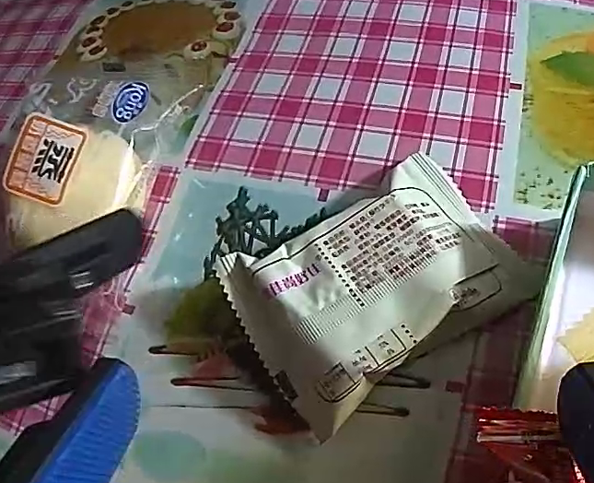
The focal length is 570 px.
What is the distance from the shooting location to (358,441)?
0.540 ft

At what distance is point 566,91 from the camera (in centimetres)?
20.6

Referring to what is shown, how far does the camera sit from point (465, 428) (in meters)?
0.159

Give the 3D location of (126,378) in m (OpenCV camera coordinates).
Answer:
(-0.035, 0.028, 0.110)

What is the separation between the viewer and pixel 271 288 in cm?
17.2

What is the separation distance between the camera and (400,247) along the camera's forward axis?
0.172 metres

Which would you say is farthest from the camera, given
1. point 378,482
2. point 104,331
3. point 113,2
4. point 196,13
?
point 113,2

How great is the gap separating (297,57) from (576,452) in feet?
0.667

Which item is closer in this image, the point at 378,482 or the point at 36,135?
the point at 378,482

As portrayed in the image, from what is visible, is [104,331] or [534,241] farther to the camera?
[104,331]

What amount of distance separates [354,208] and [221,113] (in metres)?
0.088

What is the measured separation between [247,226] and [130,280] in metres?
0.050

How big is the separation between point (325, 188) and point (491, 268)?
0.225ft

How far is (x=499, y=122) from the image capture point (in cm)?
20.6

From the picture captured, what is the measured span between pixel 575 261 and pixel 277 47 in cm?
16.3

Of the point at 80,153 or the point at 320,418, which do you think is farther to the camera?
the point at 80,153

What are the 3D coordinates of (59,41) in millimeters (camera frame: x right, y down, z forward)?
(-143, -116, 302)

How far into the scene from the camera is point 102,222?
162 mm

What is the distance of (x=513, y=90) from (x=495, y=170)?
1.60 inches

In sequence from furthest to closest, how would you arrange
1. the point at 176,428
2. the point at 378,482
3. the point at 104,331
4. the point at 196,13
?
1. the point at 196,13
2. the point at 104,331
3. the point at 176,428
4. the point at 378,482

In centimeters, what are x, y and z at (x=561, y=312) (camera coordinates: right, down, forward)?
(8.2, 2.3, 16.4)

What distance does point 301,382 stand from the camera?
0.165 m

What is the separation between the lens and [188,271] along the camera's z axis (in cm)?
20.7
